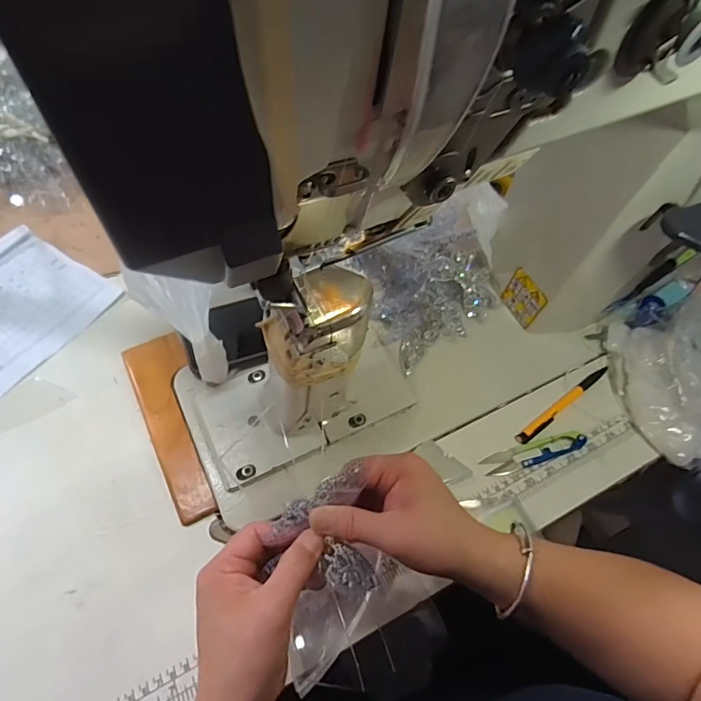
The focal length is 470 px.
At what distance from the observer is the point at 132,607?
0.375 meters

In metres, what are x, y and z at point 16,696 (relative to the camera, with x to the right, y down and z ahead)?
(-0.242, 0.250, 0.341)

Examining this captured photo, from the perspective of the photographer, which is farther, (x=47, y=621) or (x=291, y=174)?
(x=47, y=621)

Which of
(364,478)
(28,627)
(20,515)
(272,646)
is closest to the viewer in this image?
(272,646)

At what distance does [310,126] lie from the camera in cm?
15.5

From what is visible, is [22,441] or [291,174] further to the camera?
[22,441]

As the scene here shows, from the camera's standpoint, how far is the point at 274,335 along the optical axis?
34.4 centimetres

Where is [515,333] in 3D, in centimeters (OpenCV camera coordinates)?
(18.4, -1.9, 52.6)

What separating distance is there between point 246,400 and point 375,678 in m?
0.352

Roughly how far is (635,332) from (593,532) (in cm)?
70.2

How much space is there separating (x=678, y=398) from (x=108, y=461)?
545 millimetres

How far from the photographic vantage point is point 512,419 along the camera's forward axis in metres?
0.475

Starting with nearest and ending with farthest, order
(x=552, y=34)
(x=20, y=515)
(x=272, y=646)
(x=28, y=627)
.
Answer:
(x=552, y=34) < (x=272, y=646) < (x=28, y=627) < (x=20, y=515)

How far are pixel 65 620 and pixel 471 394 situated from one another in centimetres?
41.3

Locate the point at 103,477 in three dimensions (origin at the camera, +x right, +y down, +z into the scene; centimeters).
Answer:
(-23.1, 11.9, 44.1)

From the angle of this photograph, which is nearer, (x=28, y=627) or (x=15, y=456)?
(x=28, y=627)

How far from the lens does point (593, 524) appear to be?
1029mm

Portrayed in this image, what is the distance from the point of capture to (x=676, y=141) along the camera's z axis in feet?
1.022

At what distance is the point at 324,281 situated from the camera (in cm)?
32.4

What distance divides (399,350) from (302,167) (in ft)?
1.140

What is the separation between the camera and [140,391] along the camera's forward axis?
1.525 ft

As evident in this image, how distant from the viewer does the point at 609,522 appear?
3.343 ft

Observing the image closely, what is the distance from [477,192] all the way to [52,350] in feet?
1.581
